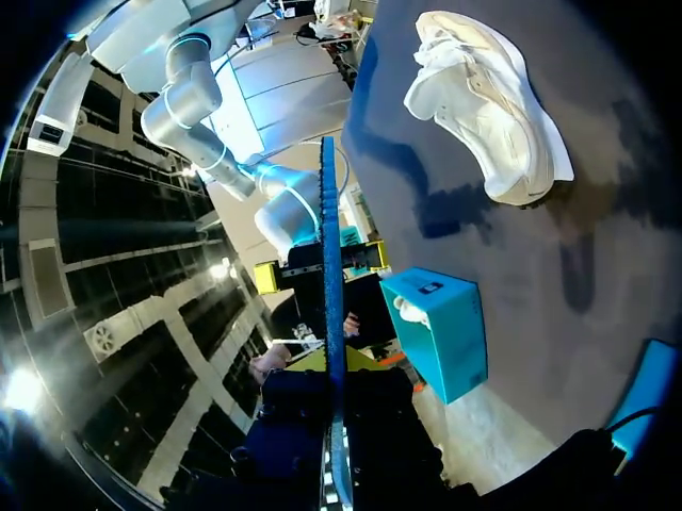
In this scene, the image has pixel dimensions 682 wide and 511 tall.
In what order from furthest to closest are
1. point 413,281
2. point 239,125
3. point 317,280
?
point 239,125, point 413,281, point 317,280

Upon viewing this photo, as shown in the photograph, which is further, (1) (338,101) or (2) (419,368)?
(1) (338,101)

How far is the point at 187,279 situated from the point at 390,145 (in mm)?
5395

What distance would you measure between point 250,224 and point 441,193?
6.804 feet

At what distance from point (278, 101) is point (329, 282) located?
2.54m

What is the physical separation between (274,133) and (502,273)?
2279 millimetres

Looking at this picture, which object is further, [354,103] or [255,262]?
[255,262]

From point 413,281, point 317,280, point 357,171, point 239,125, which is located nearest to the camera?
point 317,280

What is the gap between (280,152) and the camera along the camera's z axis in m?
1.99

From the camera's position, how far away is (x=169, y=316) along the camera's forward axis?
359.9 cm

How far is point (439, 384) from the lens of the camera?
53.6cm

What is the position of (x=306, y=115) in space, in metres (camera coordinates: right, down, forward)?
(-0.337, -1.499, 1.961)

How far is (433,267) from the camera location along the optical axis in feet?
2.06

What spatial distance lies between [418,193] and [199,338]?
5.35 metres

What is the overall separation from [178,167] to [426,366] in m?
6.97

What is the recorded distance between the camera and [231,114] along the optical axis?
1.45m

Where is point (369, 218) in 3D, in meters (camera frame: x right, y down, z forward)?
(0.271, -0.376, 1.989)

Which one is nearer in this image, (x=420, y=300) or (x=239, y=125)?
(x=420, y=300)

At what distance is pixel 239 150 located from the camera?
1.68 metres

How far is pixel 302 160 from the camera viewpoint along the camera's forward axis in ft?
6.72

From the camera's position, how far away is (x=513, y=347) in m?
0.34

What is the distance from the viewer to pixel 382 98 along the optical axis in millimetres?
465

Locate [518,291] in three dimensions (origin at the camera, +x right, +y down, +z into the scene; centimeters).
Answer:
(31.3, 5.3, 29.9)
